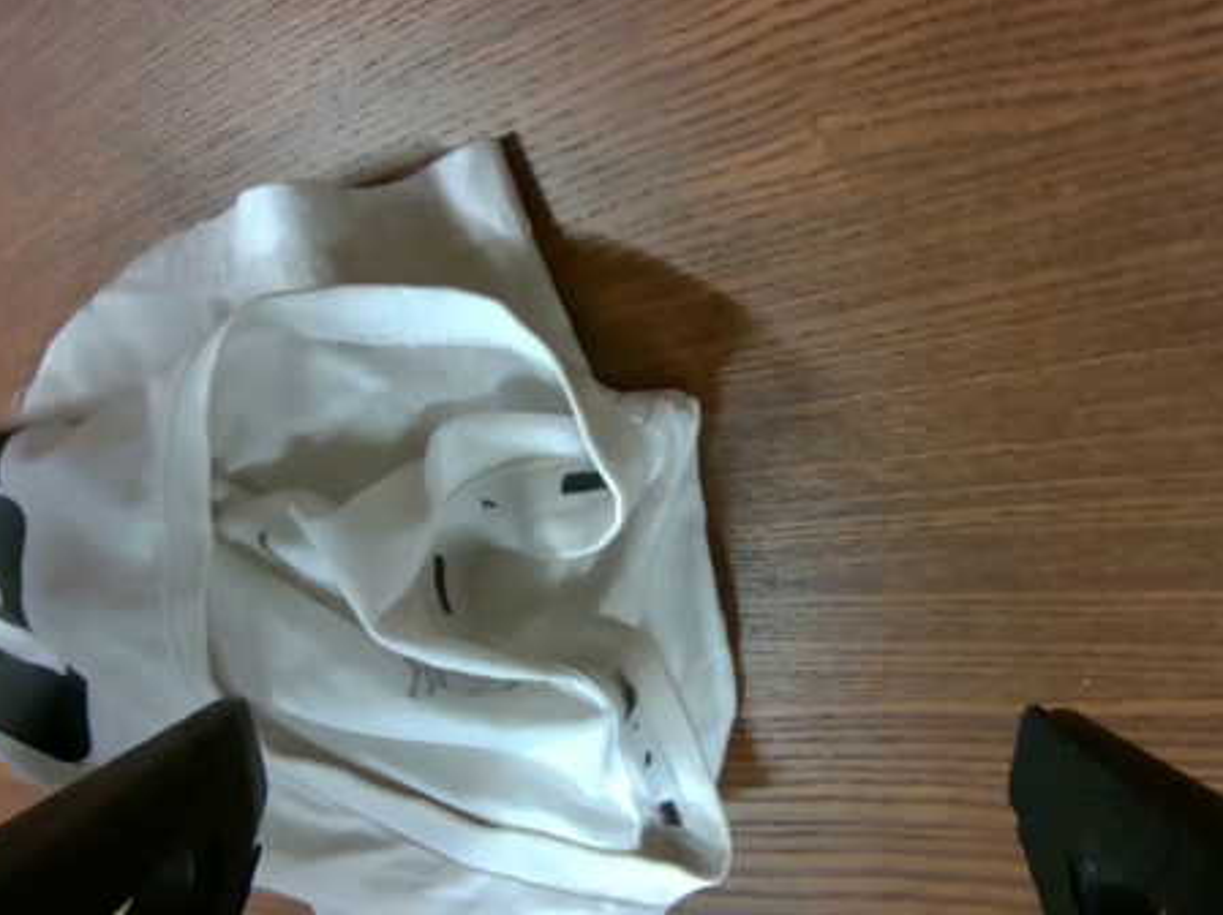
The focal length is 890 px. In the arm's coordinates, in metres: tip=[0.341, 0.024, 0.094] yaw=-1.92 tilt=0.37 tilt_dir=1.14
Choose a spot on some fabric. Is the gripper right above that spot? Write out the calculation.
Fabric: pixel (322, 507)
Spot straight below the gripper: (843, 406)
Gap right in the image ≈ -0.095 m
Gap up in the image ≈ -0.017 m
Image right, in the arm's axes = (cos(yaw), sin(yaw)) = (cos(-1.92), sin(-1.92)) = (-0.342, -0.940)
Image up, in the arm's axes = (-sin(yaw), cos(yaw)) = (0.940, -0.342)
Move = gap right · image right + gap up · image up = -0.095 · (-0.342, -0.940) + (-0.017) · (0.940, -0.342) = (0.017, 0.095) m
Goal = tip + move = (0.341, 0.024) + (0.017, 0.095) = (0.358, 0.119) m
Distance to move = √(0.017² + 0.095²) = 0.097 m
Lined up (within 0.02 m)? 0.097 ≥ 0.02, so no
